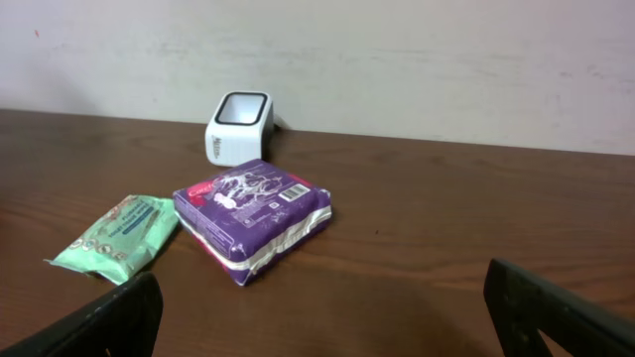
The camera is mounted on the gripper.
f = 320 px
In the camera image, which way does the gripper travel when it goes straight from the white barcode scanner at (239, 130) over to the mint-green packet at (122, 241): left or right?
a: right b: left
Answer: b: left
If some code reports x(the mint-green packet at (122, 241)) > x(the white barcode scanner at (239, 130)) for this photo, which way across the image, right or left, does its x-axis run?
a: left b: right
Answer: a: left
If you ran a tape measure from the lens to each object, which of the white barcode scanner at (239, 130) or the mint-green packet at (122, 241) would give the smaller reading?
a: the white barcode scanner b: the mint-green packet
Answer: b: the mint-green packet
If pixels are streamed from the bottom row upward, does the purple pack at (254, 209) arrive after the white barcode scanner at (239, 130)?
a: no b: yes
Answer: a: no
